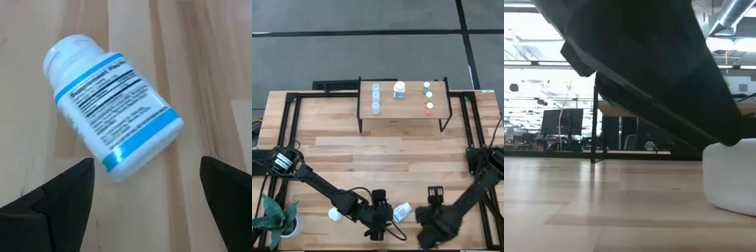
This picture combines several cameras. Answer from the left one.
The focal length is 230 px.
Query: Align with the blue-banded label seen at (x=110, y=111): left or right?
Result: Left.
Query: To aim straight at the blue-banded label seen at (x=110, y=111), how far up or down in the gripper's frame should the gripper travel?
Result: 25 mm up.
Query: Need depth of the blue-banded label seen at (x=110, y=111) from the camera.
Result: Roughly 113 mm.
